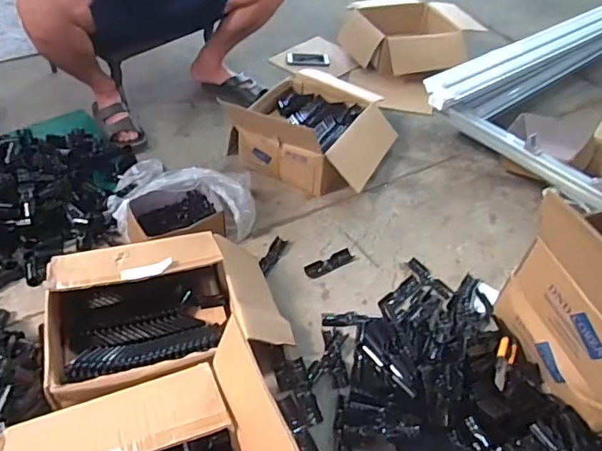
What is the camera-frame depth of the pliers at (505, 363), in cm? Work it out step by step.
Opposite edges: (510, 338), (498, 390)
Real size parallel to the image plane: about 10.2 cm
Size in the image = sqrt((510 - 498)^2 + (390 - 338)^2) = 53 px
Focal length: about 510 px
Depth = focal length * real size / size in the image = 510 * 10.2 / 53 = 98.2 cm
